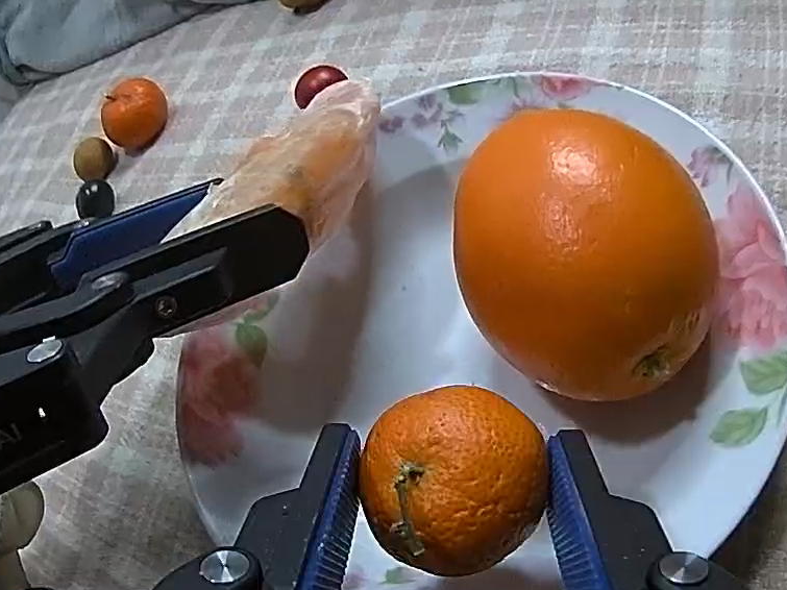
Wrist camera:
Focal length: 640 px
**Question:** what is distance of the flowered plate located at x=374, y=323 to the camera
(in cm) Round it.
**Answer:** approx. 21 cm

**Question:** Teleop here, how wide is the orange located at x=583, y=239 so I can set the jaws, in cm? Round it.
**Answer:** approx. 6 cm

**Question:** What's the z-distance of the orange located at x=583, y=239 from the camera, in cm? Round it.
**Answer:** approx. 13 cm

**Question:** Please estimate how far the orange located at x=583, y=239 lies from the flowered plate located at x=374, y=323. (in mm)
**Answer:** approx. 98 mm

